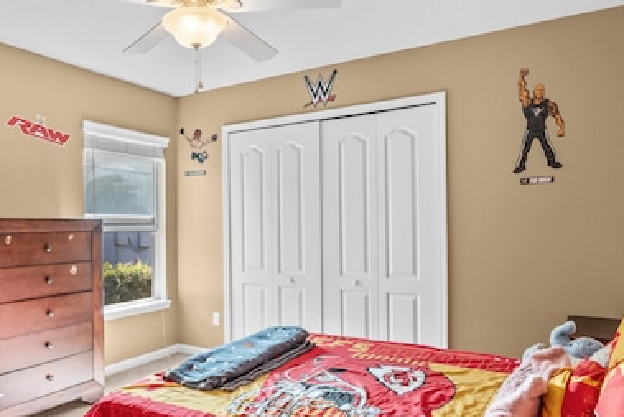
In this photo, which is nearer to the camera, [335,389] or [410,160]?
[335,389]

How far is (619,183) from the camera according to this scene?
3.20 metres

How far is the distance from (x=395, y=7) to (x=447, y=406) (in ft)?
7.66

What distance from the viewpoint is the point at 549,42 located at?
11.2ft

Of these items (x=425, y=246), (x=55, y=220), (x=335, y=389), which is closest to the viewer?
(x=335, y=389)

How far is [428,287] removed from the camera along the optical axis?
12.1 ft

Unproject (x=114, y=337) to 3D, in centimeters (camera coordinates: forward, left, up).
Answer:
(404, 175, -113)

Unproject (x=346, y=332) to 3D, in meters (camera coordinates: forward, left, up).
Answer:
(4.01, -0.26, -1.02)

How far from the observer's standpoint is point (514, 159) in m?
3.49

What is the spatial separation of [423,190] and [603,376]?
2304mm

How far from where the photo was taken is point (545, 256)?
3.39 m

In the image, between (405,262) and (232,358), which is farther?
(405,262)

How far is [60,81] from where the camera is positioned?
3664mm

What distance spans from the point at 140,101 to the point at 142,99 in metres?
0.03

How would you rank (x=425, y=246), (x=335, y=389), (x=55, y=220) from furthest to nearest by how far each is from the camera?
(x=425, y=246)
(x=55, y=220)
(x=335, y=389)

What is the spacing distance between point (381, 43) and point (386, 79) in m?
0.32

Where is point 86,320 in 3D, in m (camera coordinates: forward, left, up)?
(3.34, 1.66, -0.82)

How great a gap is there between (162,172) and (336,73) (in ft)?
6.36

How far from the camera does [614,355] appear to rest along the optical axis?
1648 mm

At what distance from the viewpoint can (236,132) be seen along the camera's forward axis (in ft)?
14.9

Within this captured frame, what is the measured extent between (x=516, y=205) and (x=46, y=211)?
3.45m

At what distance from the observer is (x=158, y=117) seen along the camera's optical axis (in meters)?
4.63

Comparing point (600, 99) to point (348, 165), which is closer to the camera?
point (600, 99)
